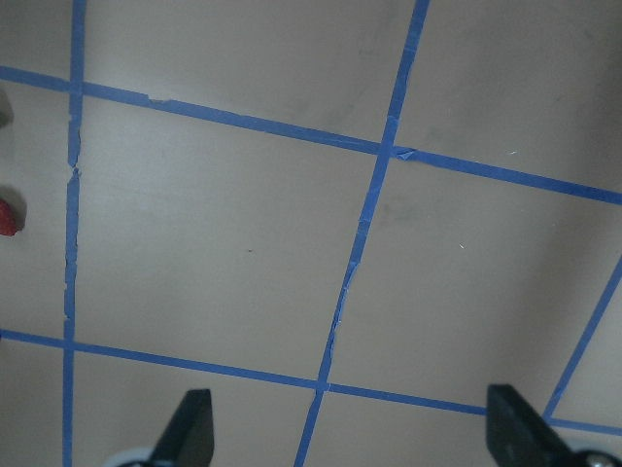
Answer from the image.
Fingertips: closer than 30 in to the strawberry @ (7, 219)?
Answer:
yes
